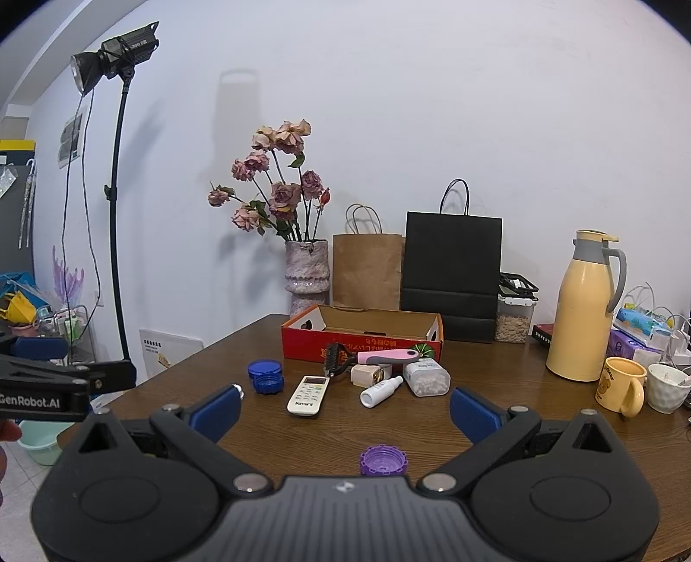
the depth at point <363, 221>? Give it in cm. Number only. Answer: 92.6
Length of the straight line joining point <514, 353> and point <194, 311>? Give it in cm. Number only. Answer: 112.7
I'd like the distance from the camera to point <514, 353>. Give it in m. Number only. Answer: 0.713
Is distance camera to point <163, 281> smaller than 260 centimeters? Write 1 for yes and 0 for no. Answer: 1
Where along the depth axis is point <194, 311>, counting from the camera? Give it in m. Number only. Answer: 1.185
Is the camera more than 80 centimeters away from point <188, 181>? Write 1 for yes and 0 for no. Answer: 1
